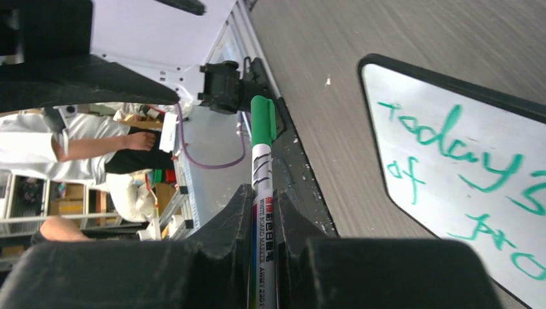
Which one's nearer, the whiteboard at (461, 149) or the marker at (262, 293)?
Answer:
the marker
